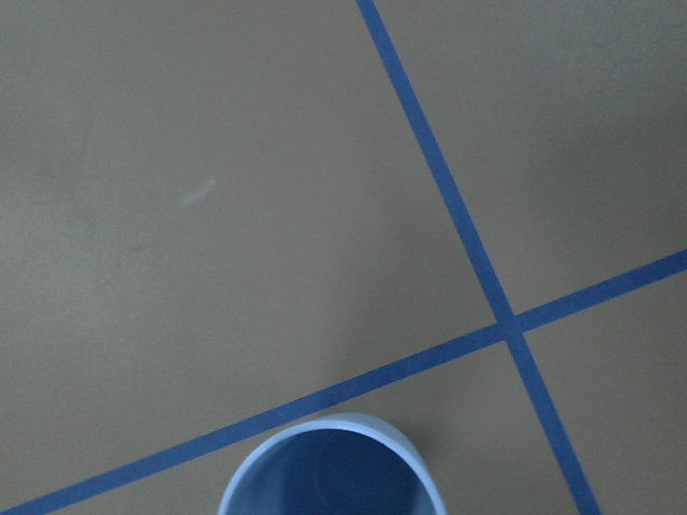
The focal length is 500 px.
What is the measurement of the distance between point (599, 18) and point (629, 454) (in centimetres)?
24.6

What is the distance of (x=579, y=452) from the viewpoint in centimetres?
25.5

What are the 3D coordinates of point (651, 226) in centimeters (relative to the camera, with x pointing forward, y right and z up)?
(27.1, 16.7, 1.8)

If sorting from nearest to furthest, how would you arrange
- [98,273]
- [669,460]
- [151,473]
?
[669,460]
[151,473]
[98,273]

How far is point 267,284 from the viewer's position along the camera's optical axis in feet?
0.954

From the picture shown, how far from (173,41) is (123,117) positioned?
0.197ft

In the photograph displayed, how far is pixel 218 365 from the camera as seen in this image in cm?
28.6

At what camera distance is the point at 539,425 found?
10.23 inches

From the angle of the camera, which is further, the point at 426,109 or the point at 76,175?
the point at 76,175

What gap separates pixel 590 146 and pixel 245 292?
21.4cm

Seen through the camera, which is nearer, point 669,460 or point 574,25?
point 669,460

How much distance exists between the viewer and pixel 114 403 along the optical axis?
0.289 m

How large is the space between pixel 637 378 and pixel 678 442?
3.6 cm

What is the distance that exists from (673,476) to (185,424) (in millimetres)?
257

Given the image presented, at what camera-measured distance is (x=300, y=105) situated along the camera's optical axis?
1.011 feet

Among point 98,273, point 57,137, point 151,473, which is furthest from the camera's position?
point 57,137

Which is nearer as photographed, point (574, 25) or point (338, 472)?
point (338, 472)

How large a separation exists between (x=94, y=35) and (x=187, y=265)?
176mm

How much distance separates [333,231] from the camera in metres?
0.292

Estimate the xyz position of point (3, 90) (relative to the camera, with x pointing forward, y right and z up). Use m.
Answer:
(0.337, -0.231, 0.115)

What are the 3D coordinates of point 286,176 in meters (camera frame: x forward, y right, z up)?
(0.301, -0.035, 0.051)

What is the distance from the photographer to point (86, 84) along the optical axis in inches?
12.98

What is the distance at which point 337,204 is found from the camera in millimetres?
294
